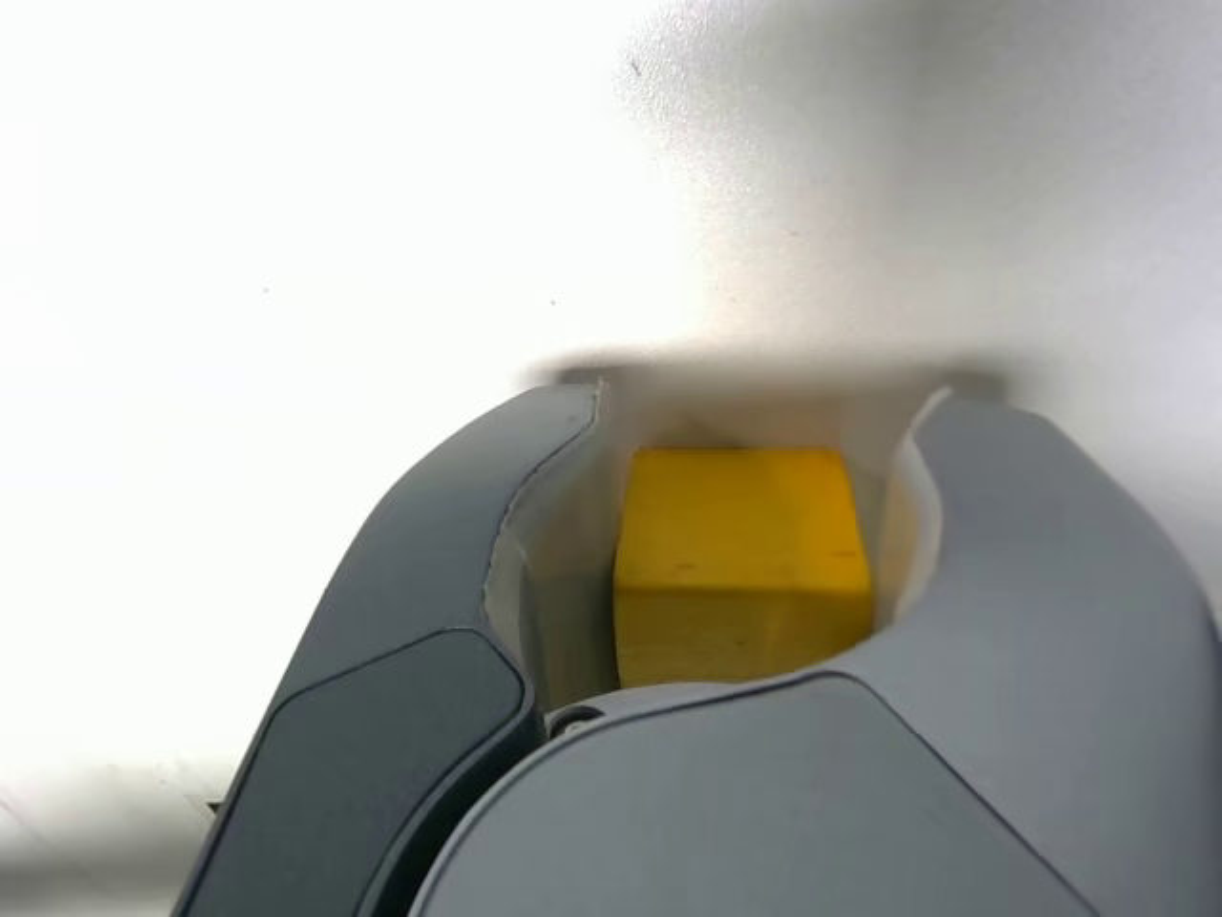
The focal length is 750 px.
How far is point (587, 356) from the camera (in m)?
0.138
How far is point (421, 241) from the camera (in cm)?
12.9
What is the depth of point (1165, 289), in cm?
11.9
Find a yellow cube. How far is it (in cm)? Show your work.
Location: (741, 562)
Edges: (616, 569), (865, 553)
Span in the image = √((865 − 616)² + (569 − 553)²) = 250 px
Physical span ≈ 3.9 cm
Depth = focal length × physical span / span in the image = 750 × 3.9 / 250 = 11.7 cm
